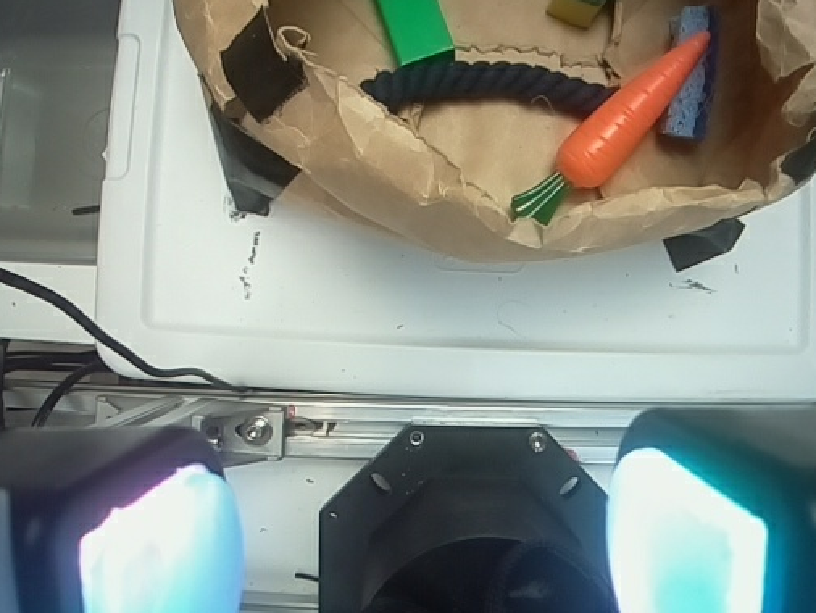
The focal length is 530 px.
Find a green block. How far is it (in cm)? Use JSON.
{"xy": [410, 10], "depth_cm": 27.2}
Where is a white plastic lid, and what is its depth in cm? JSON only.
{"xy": [476, 312], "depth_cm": 28.2}
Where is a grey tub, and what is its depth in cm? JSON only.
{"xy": [8, 137], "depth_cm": 37.1}
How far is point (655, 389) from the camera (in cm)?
27.8
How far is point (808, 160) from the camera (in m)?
0.158
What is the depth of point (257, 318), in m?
0.285
